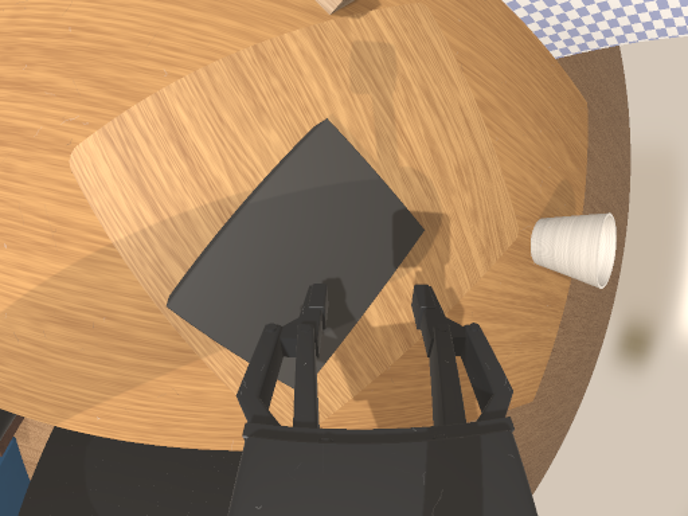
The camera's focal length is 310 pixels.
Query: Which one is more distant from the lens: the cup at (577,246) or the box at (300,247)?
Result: The cup
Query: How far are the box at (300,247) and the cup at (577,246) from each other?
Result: 28.5 cm
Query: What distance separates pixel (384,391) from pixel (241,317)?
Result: 15.5 cm
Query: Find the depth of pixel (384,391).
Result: 26.0 cm
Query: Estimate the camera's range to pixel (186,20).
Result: 14.5 cm
